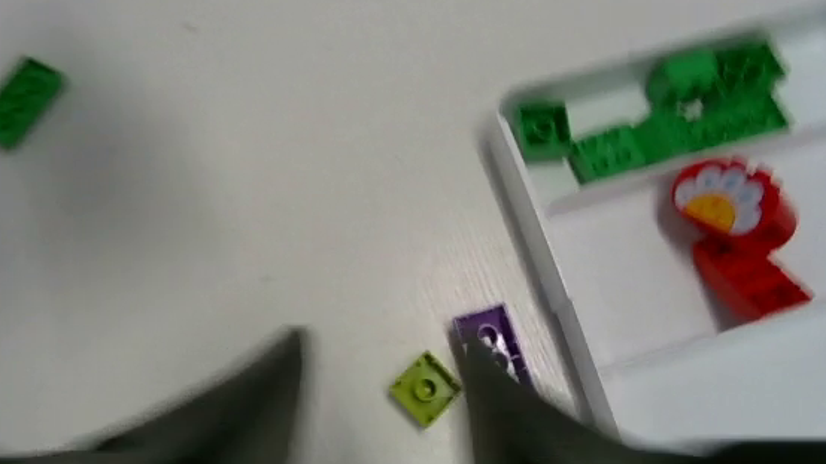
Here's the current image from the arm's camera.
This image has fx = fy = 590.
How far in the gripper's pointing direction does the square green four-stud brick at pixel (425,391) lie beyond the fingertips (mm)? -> 83 millimeters
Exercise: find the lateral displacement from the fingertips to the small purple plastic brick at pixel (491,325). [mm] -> 55 millimeters to the right
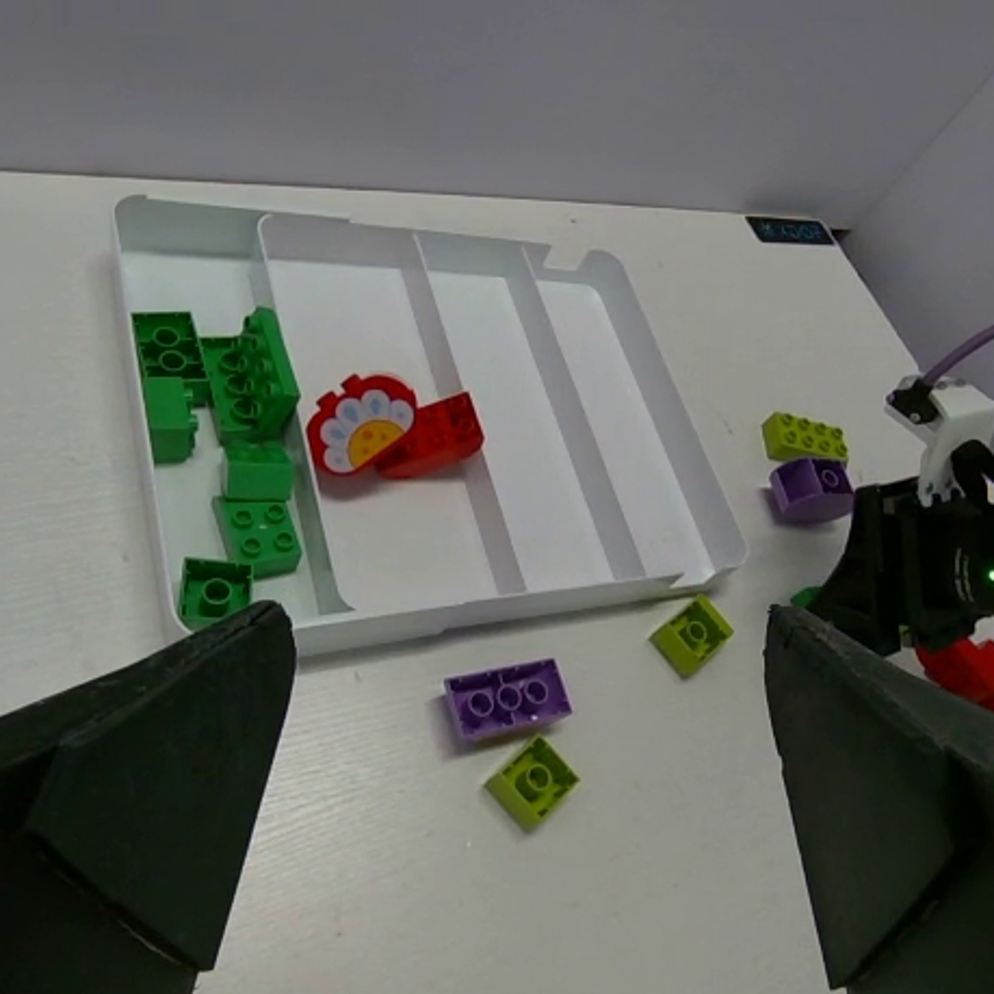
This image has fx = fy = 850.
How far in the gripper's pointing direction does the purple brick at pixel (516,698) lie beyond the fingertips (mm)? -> 128 millimeters
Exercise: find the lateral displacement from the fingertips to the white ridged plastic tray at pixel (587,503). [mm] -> 24 millimeters to the right
